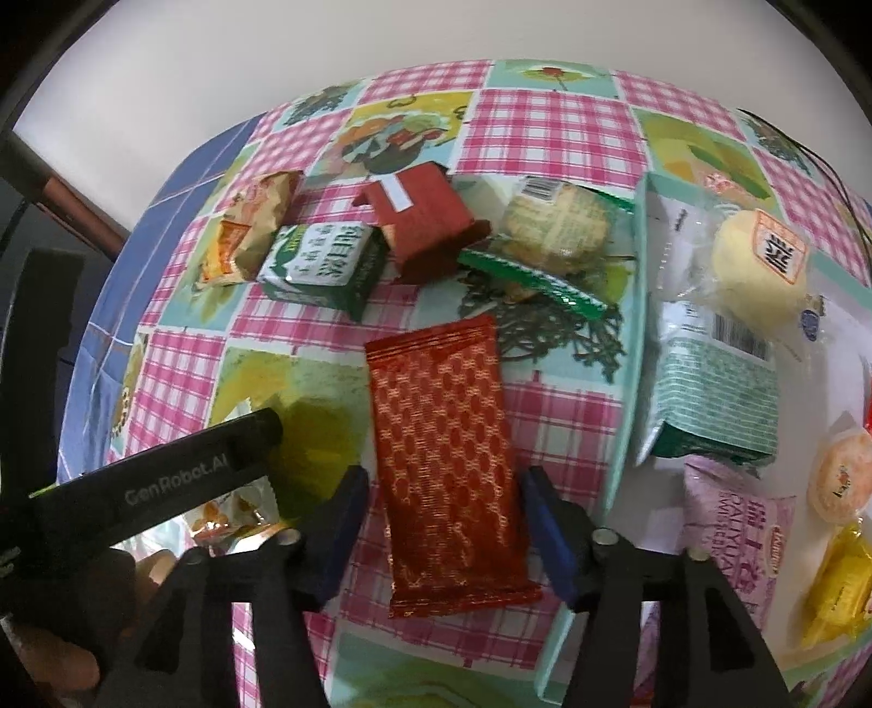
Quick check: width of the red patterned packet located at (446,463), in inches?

2.1 inches

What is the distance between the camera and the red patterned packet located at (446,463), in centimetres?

12.4 centimetres

